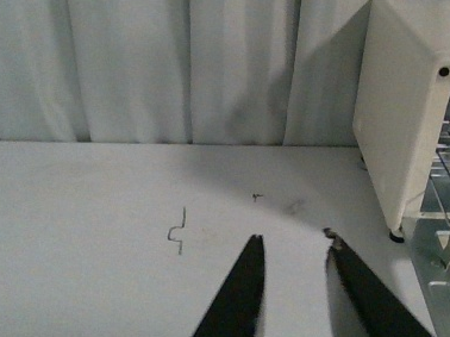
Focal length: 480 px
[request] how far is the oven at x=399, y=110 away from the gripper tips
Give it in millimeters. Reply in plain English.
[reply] 343 millimeters from the fingertips.
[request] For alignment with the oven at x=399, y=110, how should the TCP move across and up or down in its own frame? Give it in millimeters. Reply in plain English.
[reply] Shift 128 millimeters to the right and 117 millimeters down.
